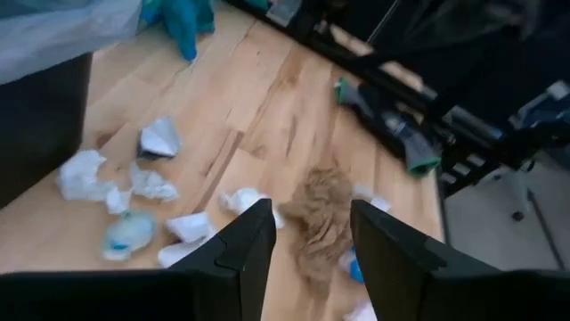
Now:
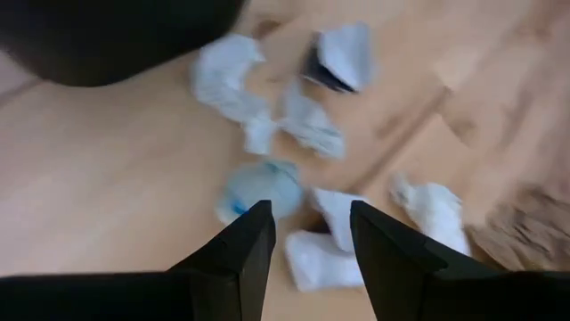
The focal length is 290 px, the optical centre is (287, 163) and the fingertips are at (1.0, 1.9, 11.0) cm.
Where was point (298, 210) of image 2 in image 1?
[160, 235]
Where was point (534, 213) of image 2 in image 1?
[315, 181]
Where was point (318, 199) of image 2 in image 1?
[170, 225]
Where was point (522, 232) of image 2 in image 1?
[310, 194]
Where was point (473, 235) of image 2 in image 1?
[284, 208]
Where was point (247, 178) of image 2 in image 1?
[114, 227]
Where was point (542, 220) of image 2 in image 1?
[319, 183]
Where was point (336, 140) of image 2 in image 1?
[167, 187]
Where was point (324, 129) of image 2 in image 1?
[158, 183]
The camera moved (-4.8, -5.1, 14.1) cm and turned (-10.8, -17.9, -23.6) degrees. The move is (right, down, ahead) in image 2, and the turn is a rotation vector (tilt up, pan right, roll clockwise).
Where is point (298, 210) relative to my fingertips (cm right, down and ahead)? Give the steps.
In image 1: (160, 235)
Lens distortion: small
Corrected for the turn = (160, 235) rotated by (10.8, 17.9, 23.6) degrees = (251, 143)
Parallax in y = 143 - 210 = -67 px
Pixels from centre = 143 - 163 = -20 px
Depth = (focal length * move down - pixels from centre * move ahead) / parallax = (290 * (-5.1) - (-20) * 14.1) / (-67) = (-1479 - (-282)) / (-67) = -1197 / (-67) = 17.9 cm
Right of the camera = (x - centre x) * depth / focal length = (298 - 287) * 17.9 / 290 = 0.7 cm
Down from the camera = (y - centre y) * depth / focal length = (210 - 163) * 17.9 / 290 = 2.9 cm
Offset = (right, down, depth) - fingertips = (0.7, 2.9, 17.9) - (1.0, 1.9, 11.0) = (-0.3, 1.0, 6.9) cm
Would the fingertips close on that exact spot? no
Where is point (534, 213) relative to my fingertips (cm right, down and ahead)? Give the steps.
In image 1: (315, 181)
Lens distortion: small
Corrected for the turn = (315, 181) rotated by (10.8, 17.9, 23.6) degrees = (411, 157)
Parallax in x = 411 - 534 = -123 px
Pixels from centre = 411 - 287 = 124 px
Depth = (focal length * move right - pixels from centre * move ahead) / parallax = (290 * (-4.8) - 124 * 14.1) / (-123) = (-1392 - 1748.4) / (-123) = -3140.4 / (-123) = 25.5 cm
Right of the camera: about 22.1 cm
Down from the camera: about 4.4 cm
Offset = (right, down, depth) - fingertips = (22.1, 4.4, 25.5) - (1.0, 1.9, 11.0) = (21.1, 2.5, 14.5) cm
Would the fingertips close on that exact spot? no
